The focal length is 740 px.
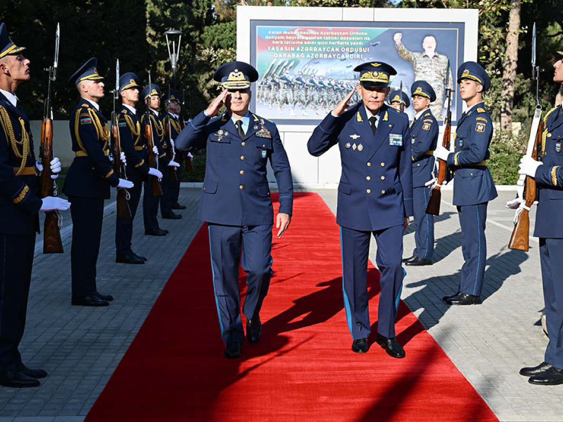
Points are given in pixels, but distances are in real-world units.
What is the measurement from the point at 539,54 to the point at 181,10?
58.4 feet

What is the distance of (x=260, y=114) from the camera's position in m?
20.6

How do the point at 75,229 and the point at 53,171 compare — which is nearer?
the point at 53,171

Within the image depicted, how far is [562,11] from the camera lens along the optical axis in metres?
34.3

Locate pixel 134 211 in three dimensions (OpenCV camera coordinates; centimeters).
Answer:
(-195, 1, 979)

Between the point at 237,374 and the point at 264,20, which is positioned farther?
the point at 264,20

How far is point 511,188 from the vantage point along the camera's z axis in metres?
21.0

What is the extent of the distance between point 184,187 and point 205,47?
19.9 m

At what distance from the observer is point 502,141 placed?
22.2m

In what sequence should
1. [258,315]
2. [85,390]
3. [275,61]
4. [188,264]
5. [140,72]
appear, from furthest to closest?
[140,72] → [275,61] → [188,264] → [258,315] → [85,390]

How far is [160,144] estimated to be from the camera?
1218 cm

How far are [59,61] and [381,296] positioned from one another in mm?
27136

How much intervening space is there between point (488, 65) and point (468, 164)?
1139 inches

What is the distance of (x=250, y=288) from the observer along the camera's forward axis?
589 centimetres

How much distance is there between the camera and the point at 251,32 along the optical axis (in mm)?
20987

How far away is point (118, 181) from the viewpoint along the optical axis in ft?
25.5

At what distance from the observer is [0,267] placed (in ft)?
16.6

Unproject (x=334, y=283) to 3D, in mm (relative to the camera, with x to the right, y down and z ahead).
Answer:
(619, 845, 8670)

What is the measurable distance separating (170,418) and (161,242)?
23.5 ft

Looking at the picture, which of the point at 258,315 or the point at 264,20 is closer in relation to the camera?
the point at 258,315

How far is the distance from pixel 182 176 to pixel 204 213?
16.1 meters

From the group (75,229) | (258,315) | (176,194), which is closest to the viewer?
(258,315)

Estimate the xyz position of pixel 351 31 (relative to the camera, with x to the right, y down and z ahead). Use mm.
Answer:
(1979, -5105, 20995)
